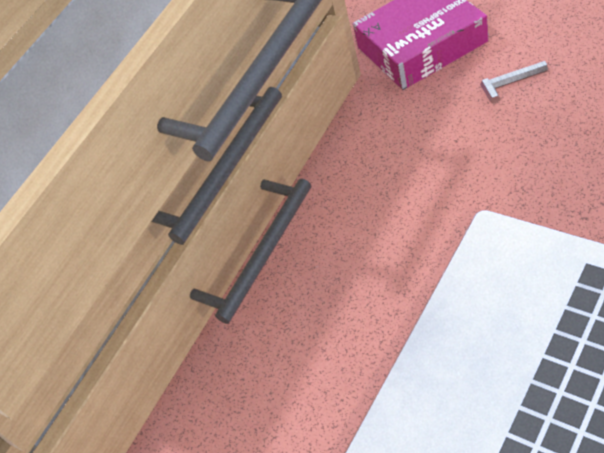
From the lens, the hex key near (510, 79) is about twenty-six inches away.
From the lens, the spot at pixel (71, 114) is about eighteen inches away.
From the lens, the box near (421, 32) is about twenty-seven inches away.
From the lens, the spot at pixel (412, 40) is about twenty-seven inches away.
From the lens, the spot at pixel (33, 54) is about twenty inches away.
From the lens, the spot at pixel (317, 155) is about twenty-seven inches away.
